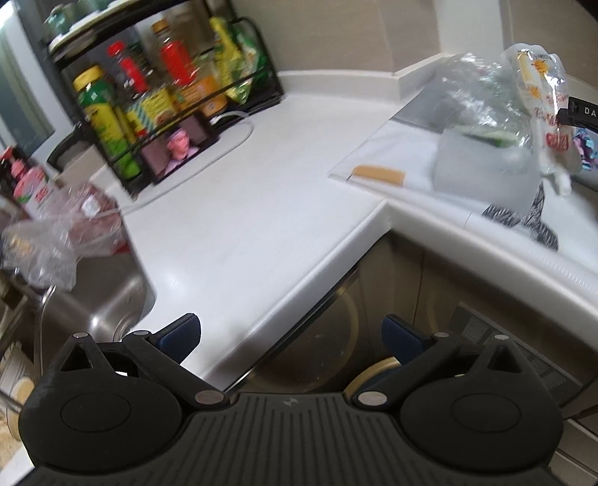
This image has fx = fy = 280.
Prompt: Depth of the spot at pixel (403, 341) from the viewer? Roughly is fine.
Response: I'd say 11 centimeters.

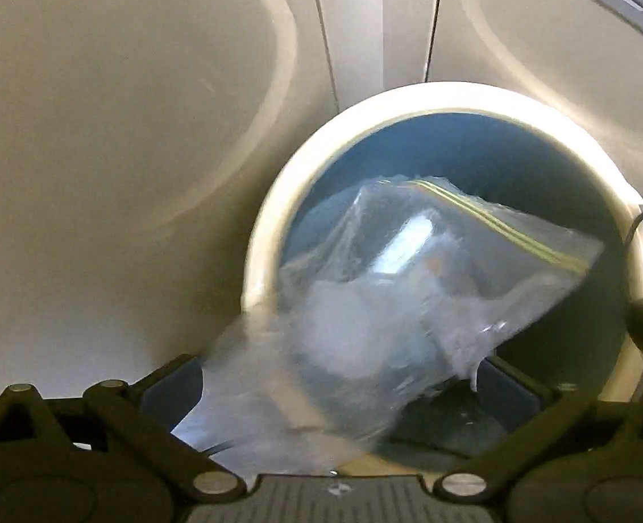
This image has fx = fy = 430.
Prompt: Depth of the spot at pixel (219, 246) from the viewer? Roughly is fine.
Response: I'd say 31 centimeters.

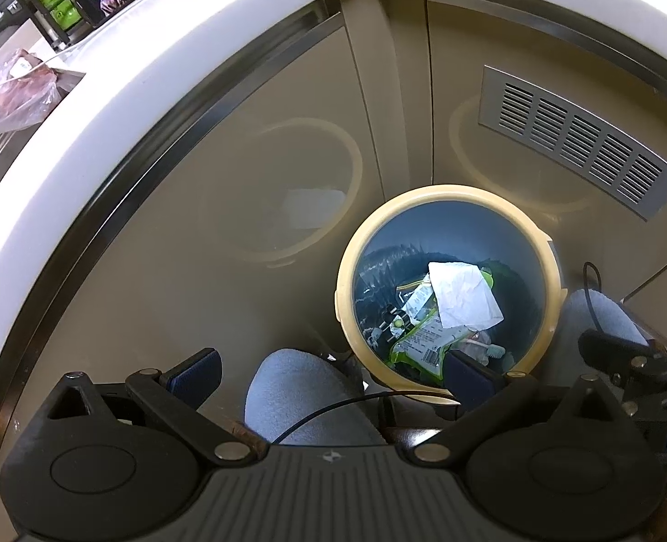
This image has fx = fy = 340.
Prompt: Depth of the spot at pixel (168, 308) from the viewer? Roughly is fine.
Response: I'd say 27 centimeters.

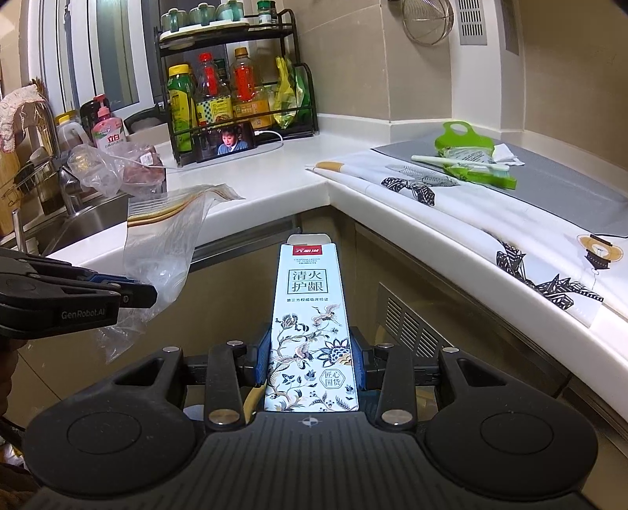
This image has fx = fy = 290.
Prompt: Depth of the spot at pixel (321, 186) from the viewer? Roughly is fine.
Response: I'd say 43 centimeters.

